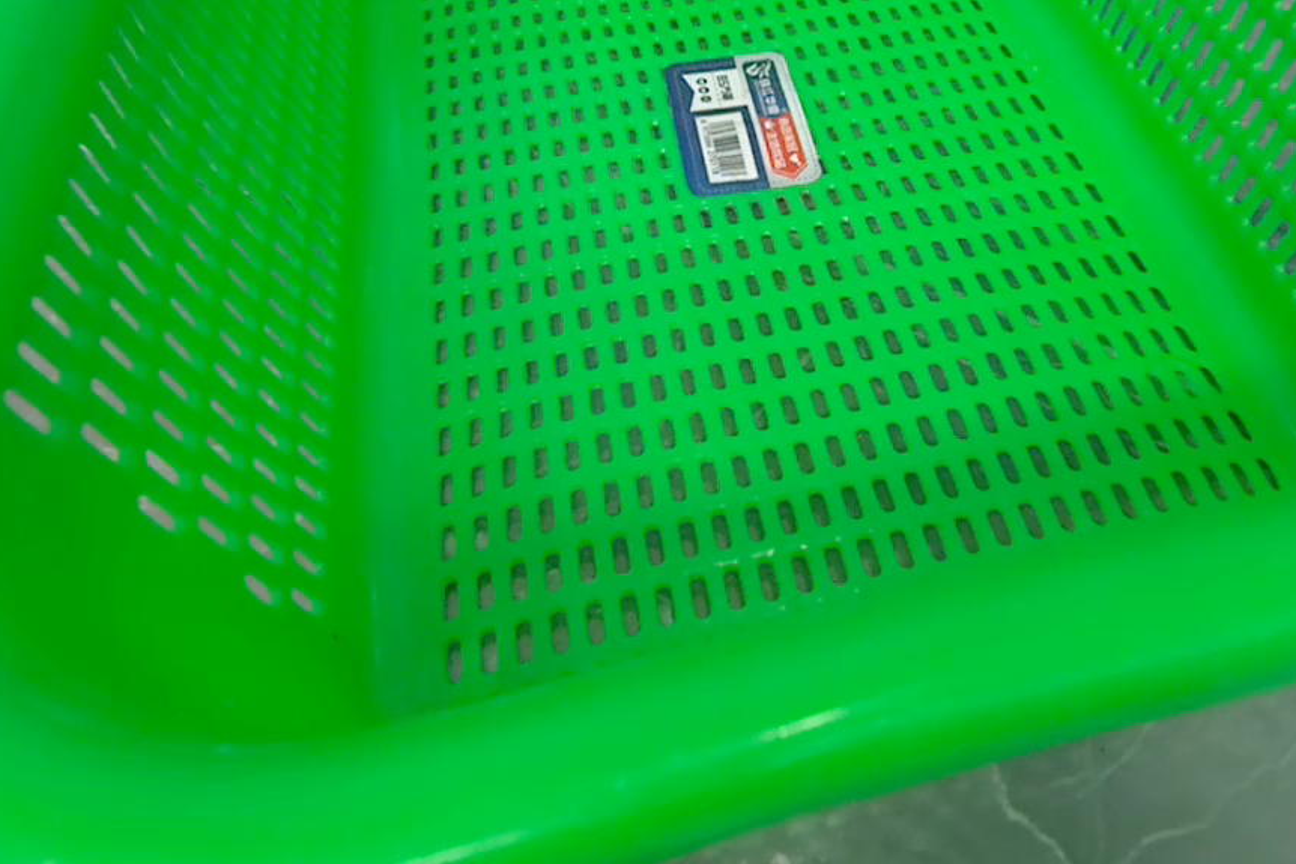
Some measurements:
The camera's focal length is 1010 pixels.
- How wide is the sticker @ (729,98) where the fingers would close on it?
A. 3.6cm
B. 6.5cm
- A
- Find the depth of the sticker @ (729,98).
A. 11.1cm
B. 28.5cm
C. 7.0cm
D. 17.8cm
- B
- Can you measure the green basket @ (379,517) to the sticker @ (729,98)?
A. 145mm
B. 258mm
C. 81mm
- A
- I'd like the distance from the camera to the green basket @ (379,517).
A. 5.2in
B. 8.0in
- B
